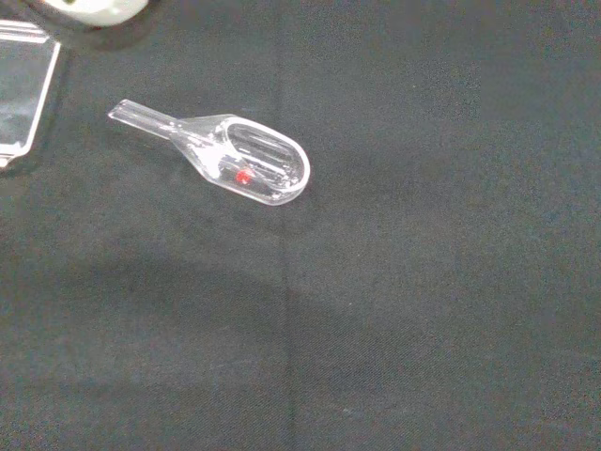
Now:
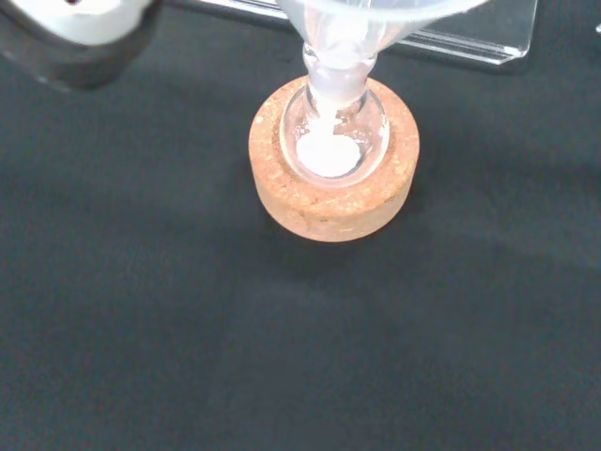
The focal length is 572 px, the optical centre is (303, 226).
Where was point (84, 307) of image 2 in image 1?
out of view
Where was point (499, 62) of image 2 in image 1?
[4, 164]
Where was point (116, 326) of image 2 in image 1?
out of view
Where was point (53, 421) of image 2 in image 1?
out of view
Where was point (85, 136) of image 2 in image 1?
out of view
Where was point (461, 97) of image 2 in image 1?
out of view
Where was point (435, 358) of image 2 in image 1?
out of view
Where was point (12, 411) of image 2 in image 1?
out of view
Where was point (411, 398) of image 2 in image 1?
out of view
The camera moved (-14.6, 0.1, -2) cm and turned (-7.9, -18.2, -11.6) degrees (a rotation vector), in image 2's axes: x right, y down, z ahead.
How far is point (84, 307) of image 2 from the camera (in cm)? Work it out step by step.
In image 1: out of view, so can't triangulate
Depth by eye: about 26.1 cm
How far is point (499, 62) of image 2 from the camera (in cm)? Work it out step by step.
In image 1: (4, 164)
Lens distortion: small
Corrected for the turn = (4, 164) rotated by (7.9, 18.2, 11.6) degrees = (226, 55)
Parallax in x = 226 - 499 = -273 px
Pixels from centre = 226 - 303 = -77 px
Depth = (focal length * move right - pixels from centre * move ahead) / parallax = (572 * (-14.6) - (-77) * (-2)) / (-273) = (-8351.2 - 154) / (-273) = -8505.2 / (-273) = 31.2 cm
